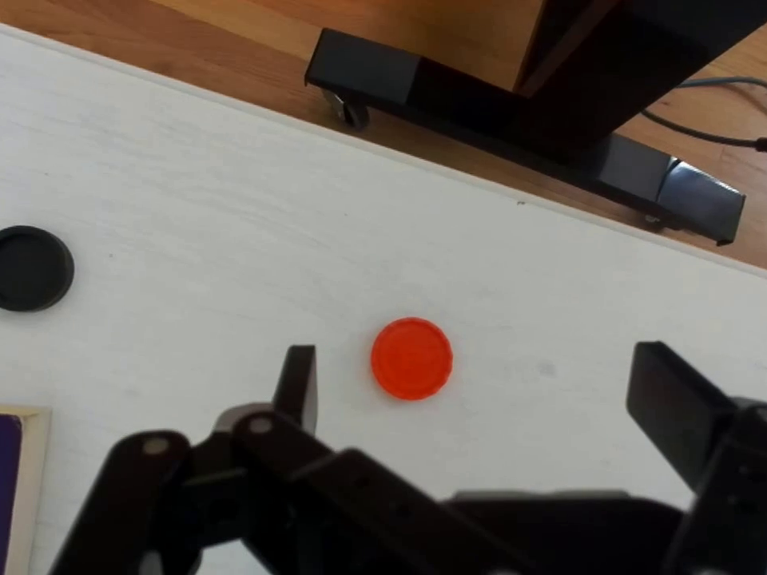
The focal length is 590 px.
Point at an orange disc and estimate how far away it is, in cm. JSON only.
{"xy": [411, 352], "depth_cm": 22.7}
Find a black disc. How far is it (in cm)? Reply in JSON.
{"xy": [24, 258], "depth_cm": 21.4}
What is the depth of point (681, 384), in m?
0.134
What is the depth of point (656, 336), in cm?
24.5
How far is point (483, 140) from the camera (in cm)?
77.6
